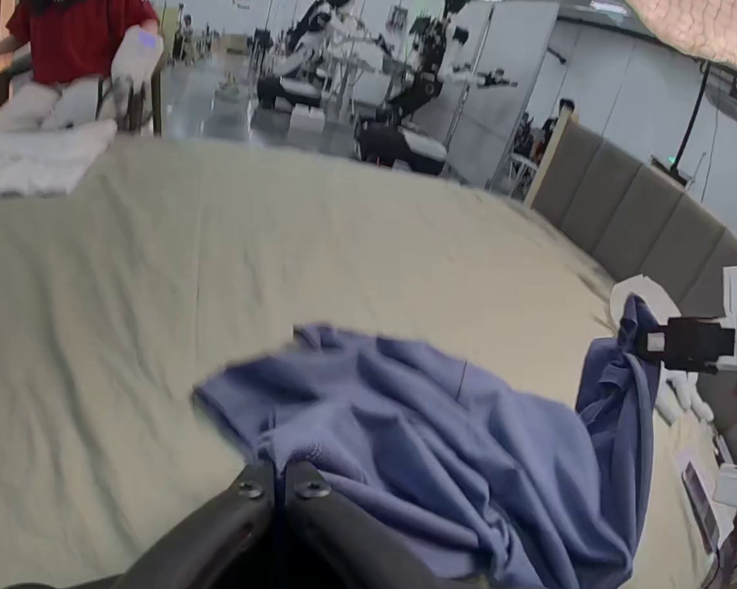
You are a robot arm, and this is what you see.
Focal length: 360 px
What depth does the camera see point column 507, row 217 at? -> 0.992 m.
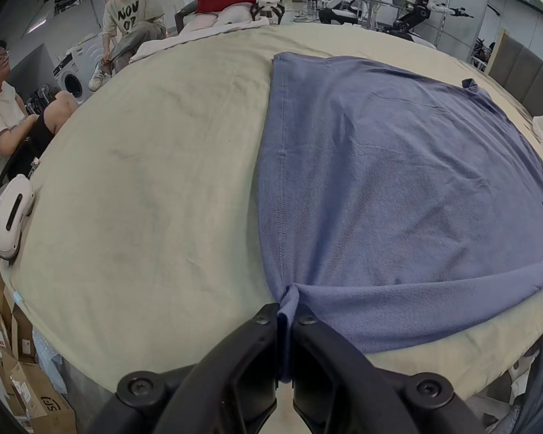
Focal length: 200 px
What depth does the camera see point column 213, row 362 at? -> 0.058 m.
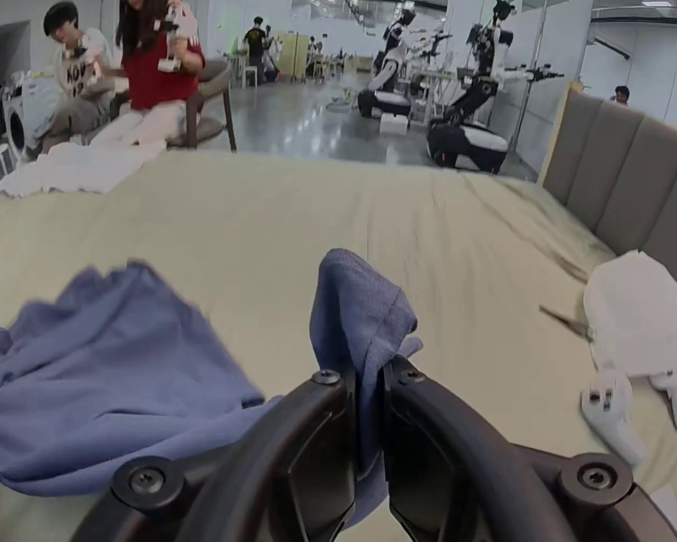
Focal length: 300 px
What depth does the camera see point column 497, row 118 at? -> 3.165 m.
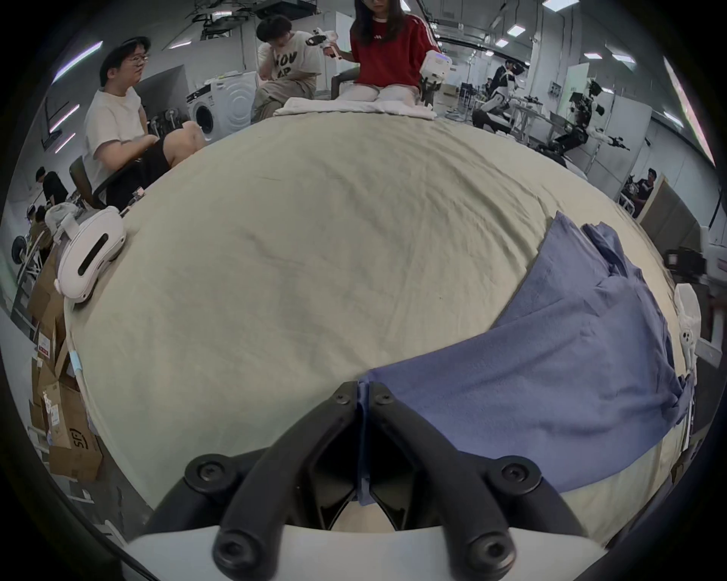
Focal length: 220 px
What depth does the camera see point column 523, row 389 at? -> 0.122 m.
